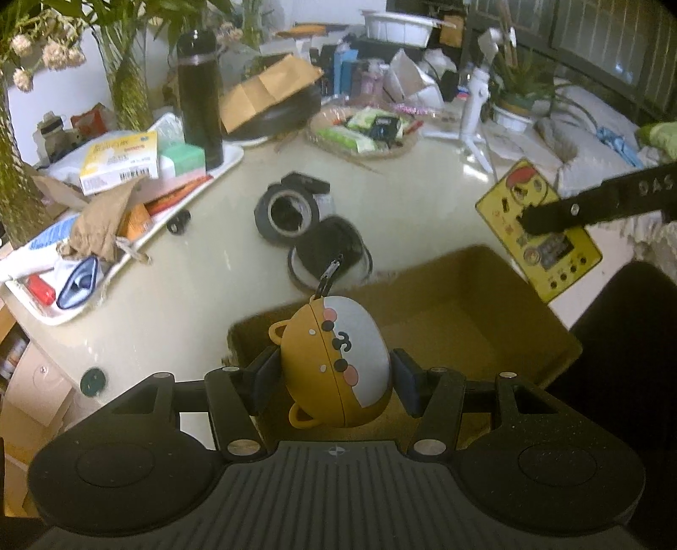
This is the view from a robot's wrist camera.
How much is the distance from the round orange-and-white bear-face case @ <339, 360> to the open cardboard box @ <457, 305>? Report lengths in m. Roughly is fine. 0.22 meters
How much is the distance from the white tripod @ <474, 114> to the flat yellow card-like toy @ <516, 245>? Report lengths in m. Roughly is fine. 0.54 meters
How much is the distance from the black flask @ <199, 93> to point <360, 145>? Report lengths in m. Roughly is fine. 0.29 meters
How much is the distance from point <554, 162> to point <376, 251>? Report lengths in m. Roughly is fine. 1.39 meters
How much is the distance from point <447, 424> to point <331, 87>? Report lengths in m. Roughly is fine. 0.91 meters
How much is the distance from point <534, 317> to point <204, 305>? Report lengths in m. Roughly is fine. 0.31 meters
